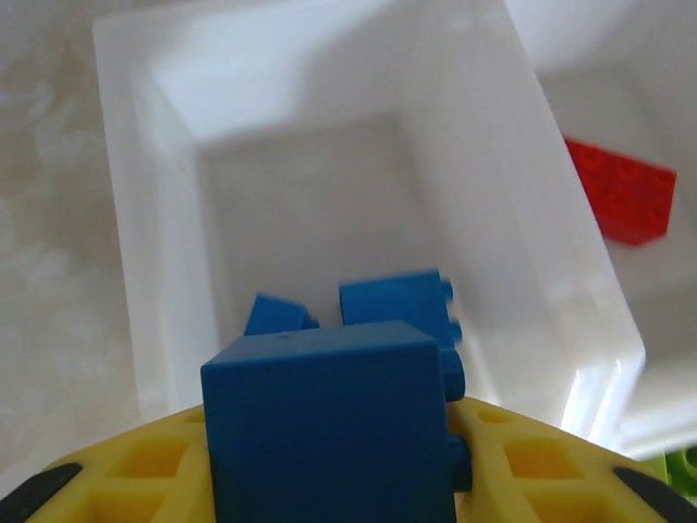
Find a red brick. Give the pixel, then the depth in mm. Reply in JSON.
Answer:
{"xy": [621, 191], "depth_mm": 180}

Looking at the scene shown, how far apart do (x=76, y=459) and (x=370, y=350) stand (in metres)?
0.05

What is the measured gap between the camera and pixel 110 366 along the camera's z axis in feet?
0.62

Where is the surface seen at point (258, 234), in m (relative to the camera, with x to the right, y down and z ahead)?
(-0.038, -0.014, 0.199)

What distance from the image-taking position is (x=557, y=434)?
0.07m

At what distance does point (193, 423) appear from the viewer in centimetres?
7.9

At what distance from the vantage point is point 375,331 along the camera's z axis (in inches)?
3.45

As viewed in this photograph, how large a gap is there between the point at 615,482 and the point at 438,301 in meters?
0.10

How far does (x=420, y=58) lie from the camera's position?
164mm

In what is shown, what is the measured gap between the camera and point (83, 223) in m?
0.20

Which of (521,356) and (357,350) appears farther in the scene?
(521,356)

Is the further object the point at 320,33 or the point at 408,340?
the point at 320,33

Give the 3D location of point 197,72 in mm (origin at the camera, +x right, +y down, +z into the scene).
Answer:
(-53, -72, 158)

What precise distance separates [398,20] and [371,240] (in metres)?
0.09

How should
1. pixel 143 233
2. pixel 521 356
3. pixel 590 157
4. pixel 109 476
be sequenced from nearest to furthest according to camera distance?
pixel 109 476 → pixel 143 233 → pixel 521 356 → pixel 590 157

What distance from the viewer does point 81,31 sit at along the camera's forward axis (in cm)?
22.8

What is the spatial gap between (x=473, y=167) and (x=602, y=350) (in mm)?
69

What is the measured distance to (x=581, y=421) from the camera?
126 millimetres
